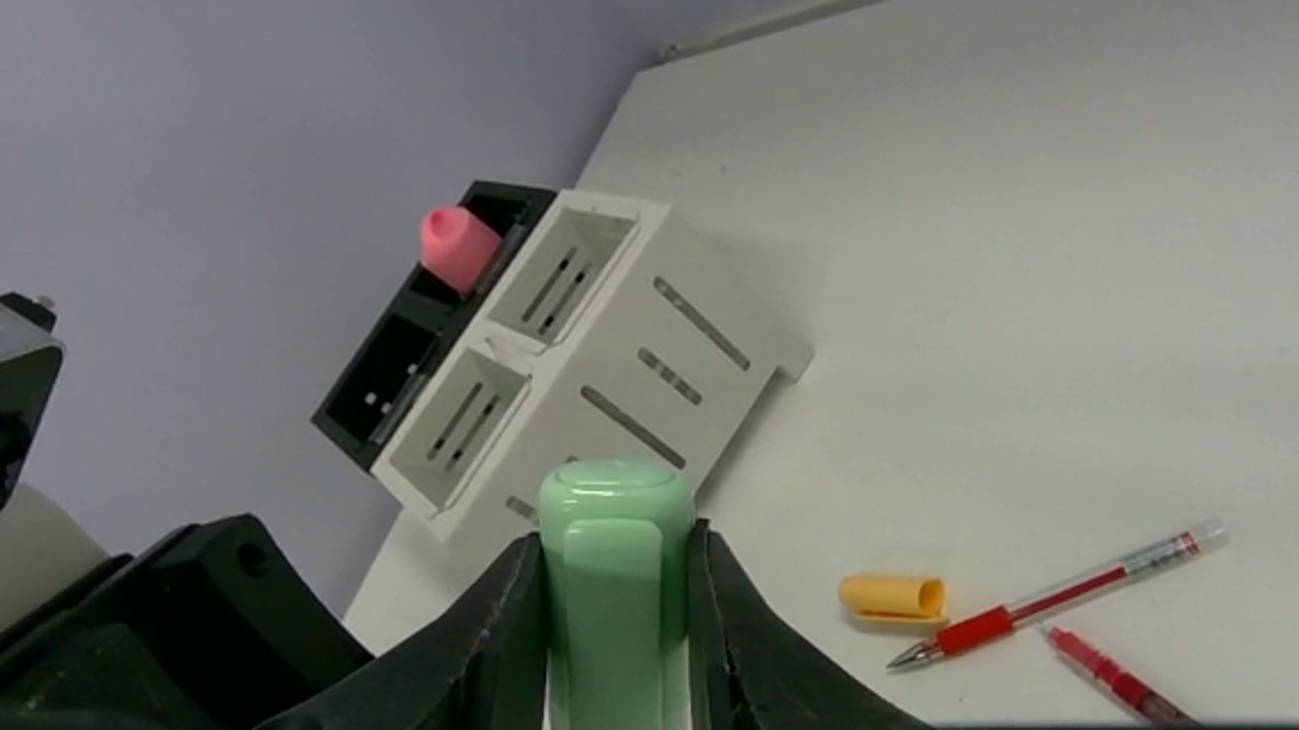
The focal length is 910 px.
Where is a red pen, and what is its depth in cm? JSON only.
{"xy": [1169, 552], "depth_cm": 32.6}
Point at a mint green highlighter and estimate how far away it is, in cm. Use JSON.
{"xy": [613, 517], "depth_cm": 13.5}
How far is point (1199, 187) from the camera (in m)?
0.395
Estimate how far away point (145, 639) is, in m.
0.157
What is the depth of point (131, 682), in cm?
14.1
